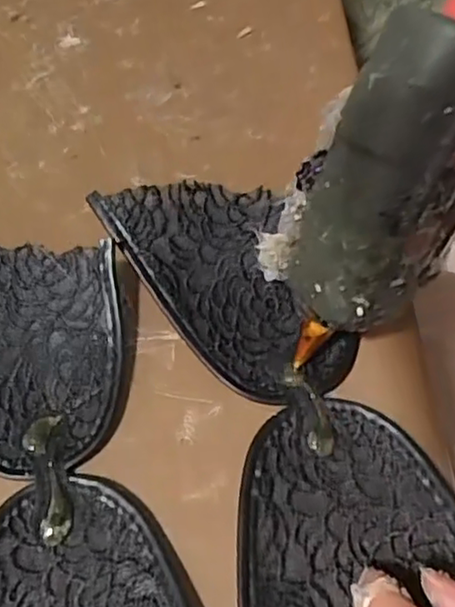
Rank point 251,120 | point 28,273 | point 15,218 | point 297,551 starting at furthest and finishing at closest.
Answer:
1. point 251,120
2. point 15,218
3. point 28,273
4. point 297,551

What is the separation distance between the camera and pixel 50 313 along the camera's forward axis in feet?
0.831

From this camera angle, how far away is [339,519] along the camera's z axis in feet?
0.770

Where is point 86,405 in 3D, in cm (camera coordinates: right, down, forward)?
(-5.5, 3.9, 24.4)

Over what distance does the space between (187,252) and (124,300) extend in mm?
34

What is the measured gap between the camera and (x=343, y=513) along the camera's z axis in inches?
9.27

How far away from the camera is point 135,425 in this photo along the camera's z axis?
9.63 inches

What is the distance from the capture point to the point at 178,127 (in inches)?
12.67

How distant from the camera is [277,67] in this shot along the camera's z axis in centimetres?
34.1

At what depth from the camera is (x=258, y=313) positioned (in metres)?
0.269

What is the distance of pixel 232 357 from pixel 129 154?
120mm

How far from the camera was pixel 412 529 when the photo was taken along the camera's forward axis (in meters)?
0.232

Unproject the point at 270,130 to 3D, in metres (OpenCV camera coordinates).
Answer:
(0.021, -0.088, 0.323)

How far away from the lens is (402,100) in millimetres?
189

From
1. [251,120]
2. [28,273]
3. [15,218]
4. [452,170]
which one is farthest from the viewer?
[251,120]

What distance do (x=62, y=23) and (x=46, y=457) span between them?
0.253 m

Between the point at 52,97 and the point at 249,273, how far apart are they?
15.1cm

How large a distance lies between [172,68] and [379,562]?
253 millimetres

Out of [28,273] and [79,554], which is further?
[28,273]

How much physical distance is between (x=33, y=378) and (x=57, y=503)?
0.049m

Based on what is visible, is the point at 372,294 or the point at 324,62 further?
the point at 324,62

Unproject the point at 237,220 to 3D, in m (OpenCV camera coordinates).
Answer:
(0.004, -0.036, 0.274)

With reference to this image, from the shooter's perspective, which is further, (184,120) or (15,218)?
(184,120)
